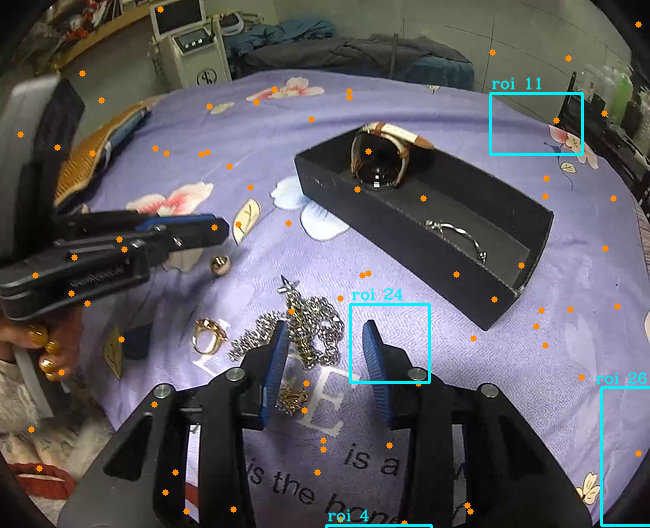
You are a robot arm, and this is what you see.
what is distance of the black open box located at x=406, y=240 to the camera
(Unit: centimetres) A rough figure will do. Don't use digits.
fifteen centimetres
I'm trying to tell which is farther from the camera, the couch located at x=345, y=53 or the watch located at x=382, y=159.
the couch
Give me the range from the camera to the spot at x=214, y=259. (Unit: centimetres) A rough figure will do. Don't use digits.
nineteen centimetres
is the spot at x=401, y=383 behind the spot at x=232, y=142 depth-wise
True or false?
false
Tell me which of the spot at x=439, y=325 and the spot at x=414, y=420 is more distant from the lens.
the spot at x=439, y=325
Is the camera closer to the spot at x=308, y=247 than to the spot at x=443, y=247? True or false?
false
